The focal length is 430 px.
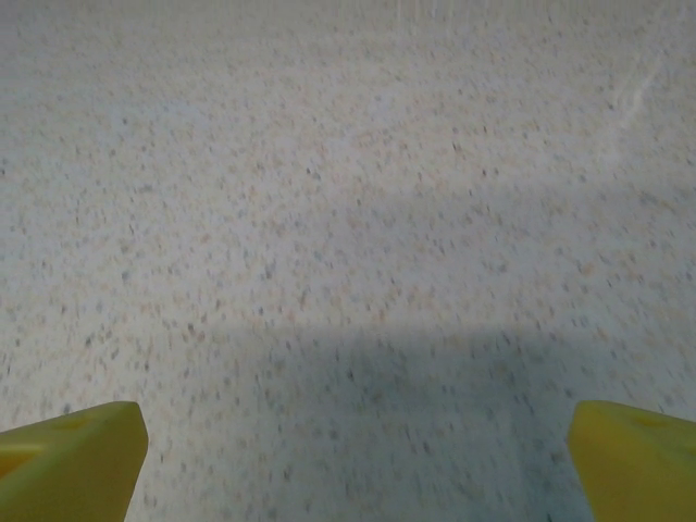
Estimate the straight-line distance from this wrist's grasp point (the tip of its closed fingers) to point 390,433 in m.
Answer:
0.077

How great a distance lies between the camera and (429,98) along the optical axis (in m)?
0.279

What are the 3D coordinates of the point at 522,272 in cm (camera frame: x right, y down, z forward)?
(8.1, 0.3, 19.9)

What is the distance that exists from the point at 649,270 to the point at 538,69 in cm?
16.8

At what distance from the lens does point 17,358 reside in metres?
0.192

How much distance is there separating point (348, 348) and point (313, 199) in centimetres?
9.1

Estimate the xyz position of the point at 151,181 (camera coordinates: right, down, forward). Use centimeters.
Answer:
(-11.8, -5.0, 25.3)

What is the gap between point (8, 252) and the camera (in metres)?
0.229

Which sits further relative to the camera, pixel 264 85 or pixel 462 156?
pixel 264 85

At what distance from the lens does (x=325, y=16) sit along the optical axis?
353 mm

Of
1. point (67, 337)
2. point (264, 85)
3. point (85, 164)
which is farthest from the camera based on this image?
point (264, 85)

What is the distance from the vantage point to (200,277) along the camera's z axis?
211 mm

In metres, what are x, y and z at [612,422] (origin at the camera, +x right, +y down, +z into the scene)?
(0.049, 0.030, 0.079)

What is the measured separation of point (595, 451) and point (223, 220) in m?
0.198

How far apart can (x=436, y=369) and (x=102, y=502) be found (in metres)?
0.126

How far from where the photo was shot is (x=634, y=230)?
0.208 m

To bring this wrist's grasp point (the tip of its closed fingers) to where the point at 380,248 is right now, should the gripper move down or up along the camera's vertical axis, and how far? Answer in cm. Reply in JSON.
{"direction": "up", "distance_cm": 4.3}

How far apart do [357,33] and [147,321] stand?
27.0 centimetres

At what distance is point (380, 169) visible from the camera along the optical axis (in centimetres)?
24.5

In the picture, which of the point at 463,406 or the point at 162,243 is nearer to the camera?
the point at 463,406

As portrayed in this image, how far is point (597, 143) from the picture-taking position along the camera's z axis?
24.5cm

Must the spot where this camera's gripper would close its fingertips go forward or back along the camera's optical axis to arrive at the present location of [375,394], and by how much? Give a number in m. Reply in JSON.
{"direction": "forward", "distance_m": 0.079}

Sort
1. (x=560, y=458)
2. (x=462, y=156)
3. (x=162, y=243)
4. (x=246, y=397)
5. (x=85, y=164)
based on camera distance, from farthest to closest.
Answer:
1. (x=85, y=164)
2. (x=462, y=156)
3. (x=162, y=243)
4. (x=246, y=397)
5. (x=560, y=458)

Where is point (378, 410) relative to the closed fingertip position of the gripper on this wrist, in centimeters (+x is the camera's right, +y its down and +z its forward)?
(1.0, 2.3, 7.5)

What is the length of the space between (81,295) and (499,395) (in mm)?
201

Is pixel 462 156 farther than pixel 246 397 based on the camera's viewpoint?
Yes

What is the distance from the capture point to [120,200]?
0.246 metres
